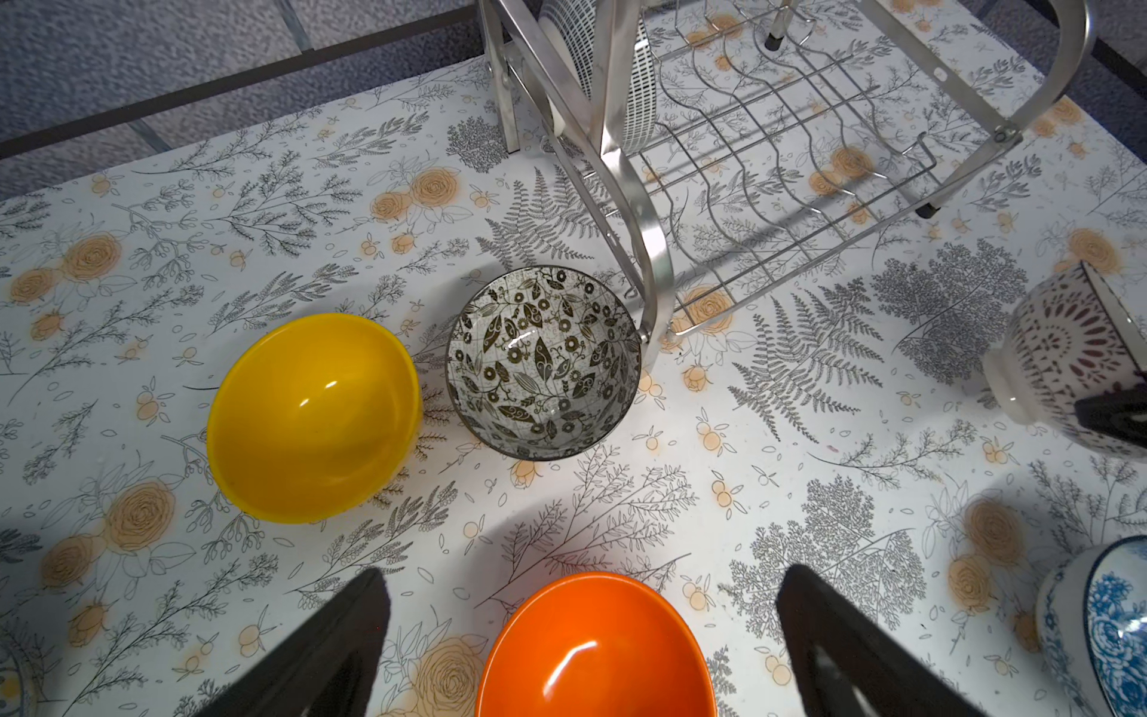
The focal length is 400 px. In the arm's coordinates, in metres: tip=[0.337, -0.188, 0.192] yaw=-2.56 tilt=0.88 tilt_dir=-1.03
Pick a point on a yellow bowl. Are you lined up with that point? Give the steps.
Yellow bowl: at (313, 415)
Where the gripper would land if lowered vertically: (566, 559)
Gap right in the image: about -0.166 m
Gap up in the image: about 0.081 m
Image right, in the arm's axes = (cos(yaw), sin(yaw)) = (cos(-2.56), sin(-2.56)) = (-0.836, -0.549)
Image up, in the arm's axes = (-sin(yaw), cos(yaw)) = (0.549, -0.836)
Move = gap right * image right + gap up * image up = -0.166 * (-0.836, -0.549) + 0.081 * (0.549, -0.836) = (0.183, 0.023) m
Goal = tip + move = (0.337, -0.188) + (0.183, 0.023) = (0.520, -0.165) m
Distance to move = sqrt(0.183^2 + 0.023^2) = 0.184 m
Lined up (within 0.02 m)? 0.184 >= 0.02, so no
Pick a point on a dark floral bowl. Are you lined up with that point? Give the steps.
Dark floral bowl: at (543, 362)
Where the gripper would land if lowered vertically: (566, 559)
Gap right in the image: about -0.017 m
Gap up in the image: about 0.121 m
Image right, in the arm's axes = (cos(yaw), sin(yaw)) = (cos(-2.56), sin(-2.56)) = (-0.836, -0.549)
Image up, in the arm's axes = (-sin(yaw), cos(yaw)) = (0.549, -0.836)
Move = gap right * image right + gap up * image up = -0.017 * (-0.836, -0.549) + 0.121 * (0.549, -0.836) = (0.081, -0.092) m
Goal = tip + move = (0.337, -0.188) + (0.081, -0.092) = (0.418, -0.280) m
Distance to move = sqrt(0.081^2 + (-0.092)^2) = 0.123 m
Lined up (within 0.02 m)? 0.123 >= 0.02, so no
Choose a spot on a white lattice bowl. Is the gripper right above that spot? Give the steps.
White lattice bowl: at (642, 98)
Where the gripper would land if lowered vertically: (566, 559)
Gap right in the image: about 0.042 m
Gap up in the image: about 0.240 m
Image right, in the arm's axes = (cos(yaw), sin(yaw)) = (cos(-2.56), sin(-2.56)) = (-0.836, -0.549)
Image up, in the arm's axes = (-sin(yaw), cos(yaw)) = (0.549, -0.836)
Move = gap right * image right + gap up * image up = 0.042 * (-0.836, -0.549) + 0.240 * (0.549, -0.836) = (0.097, -0.224) m
Goal = tip + move = (0.337, -0.188) + (0.097, -0.224) = (0.434, -0.412) m
Distance to move = sqrt(0.097^2 + (-0.224)^2) = 0.244 m
Lined up (within 0.02 m)? 0.244 >= 0.02, so no
